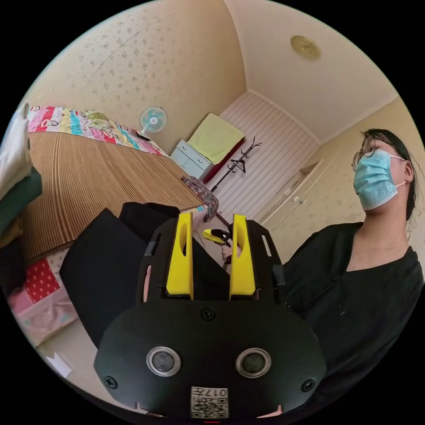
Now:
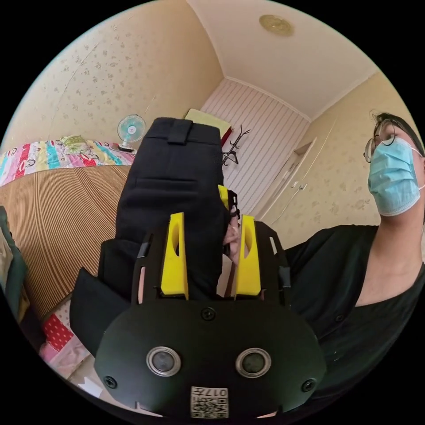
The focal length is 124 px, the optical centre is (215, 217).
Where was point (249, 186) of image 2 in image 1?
[252, 195]
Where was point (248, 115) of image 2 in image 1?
[263, 128]
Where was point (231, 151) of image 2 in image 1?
[240, 160]
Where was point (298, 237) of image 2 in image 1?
[292, 243]
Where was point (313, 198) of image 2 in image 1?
[311, 212]
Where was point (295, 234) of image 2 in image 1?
[289, 240]
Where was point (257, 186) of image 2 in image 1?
[259, 196]
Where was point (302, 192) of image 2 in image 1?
[301, 206]
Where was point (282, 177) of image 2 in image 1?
[284, 192]
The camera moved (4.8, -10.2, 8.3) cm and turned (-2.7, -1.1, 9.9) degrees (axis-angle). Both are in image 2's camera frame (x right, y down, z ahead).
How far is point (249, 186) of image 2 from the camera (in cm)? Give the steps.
Match in image 1: (252, 195)
Lens distortion: small
With the camera's turn undone = (252, 195) rotated by (2.7, 1.1, -9.9) degrees = (250, 182)
Shift in y = 182 - 186 = -4 px, too small to triangulate
Depth ≈ 347.4 cm
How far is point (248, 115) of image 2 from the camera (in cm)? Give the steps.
Match in image 1: (263, 128)
Lens distortion: too large to triangulate
Depth ≈ 278.0 cm
